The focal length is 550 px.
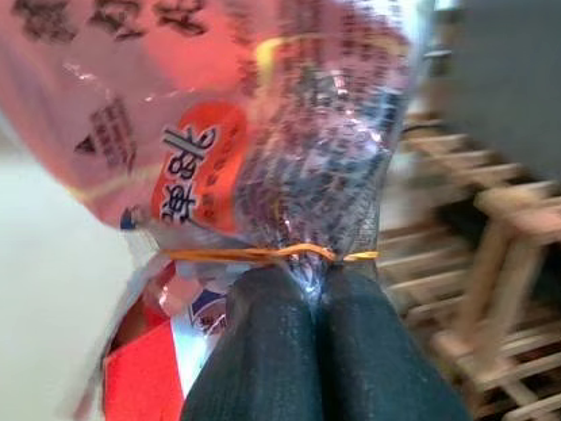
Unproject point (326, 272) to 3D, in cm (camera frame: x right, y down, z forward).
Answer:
(0.8, 1.1, 9.4)

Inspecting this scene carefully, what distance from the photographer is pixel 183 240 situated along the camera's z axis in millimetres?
108

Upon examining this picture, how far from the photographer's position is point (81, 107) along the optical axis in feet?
0.348

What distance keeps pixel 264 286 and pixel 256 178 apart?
24 millimetres

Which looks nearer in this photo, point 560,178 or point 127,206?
point 127,206

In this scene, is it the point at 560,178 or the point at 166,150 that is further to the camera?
the point at 560,178

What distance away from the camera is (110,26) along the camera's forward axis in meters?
0.097

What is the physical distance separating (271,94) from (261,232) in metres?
0.025

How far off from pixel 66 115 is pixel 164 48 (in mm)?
25

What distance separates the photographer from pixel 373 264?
0.333 feet

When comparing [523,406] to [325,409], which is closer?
[325,409]

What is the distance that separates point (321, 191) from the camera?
3.83 inches

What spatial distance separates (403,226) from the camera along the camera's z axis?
0.830 metres

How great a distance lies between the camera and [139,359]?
11.5 cm

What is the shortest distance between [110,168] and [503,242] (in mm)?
529

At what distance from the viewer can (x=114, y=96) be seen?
0.343 ft

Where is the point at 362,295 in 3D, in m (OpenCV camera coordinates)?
(0.012, 0.013, 0.081)

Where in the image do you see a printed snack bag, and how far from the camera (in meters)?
(202,79), 0.101 meters
